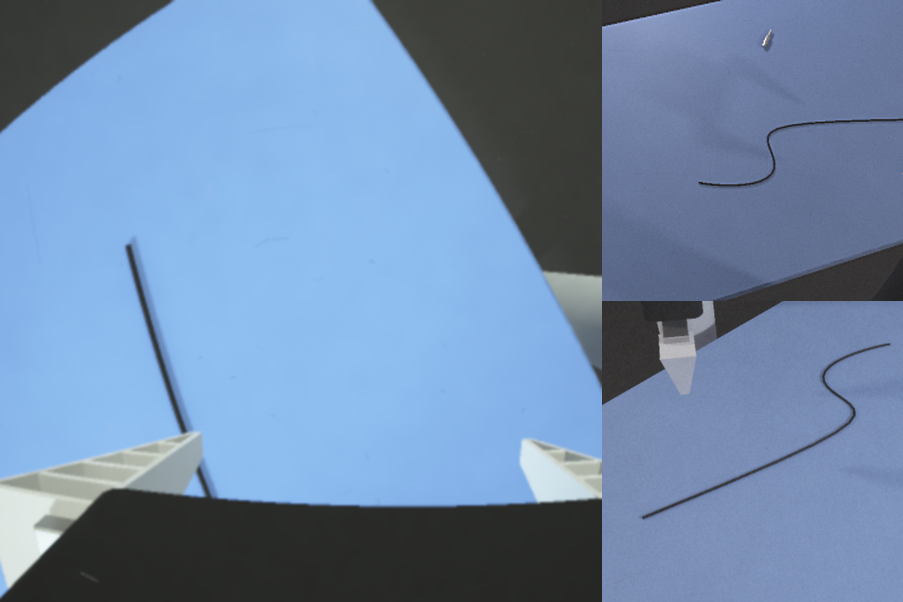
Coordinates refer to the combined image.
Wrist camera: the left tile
<question>how far is it the point at (273, 288) to the point at (514, 309)
Report lengths in mm. A rough figure will do. Write numbers in words.</question>
<answer>one hundred fifteen millimetres</answer>
<question>For this image, determine the depth of the point at (350, 98). Report lengths in mm. A rough figure will do. Write numbers in words.</question>
<answer>two hundred forty-seven millimetres</answer>
<question>The point at (141, 2) to the point at (350, 98), how far in mm? A rough figure will do. Write numbers in words.</question>
<answer>one thousand one hundred eighty millimetres</answer>
<question>Camera-to-point at (37, 376) range in mm? A rough figure will do. Write numbers in words.</question>
<answer>two hundred seventy-six millimetres</answer>
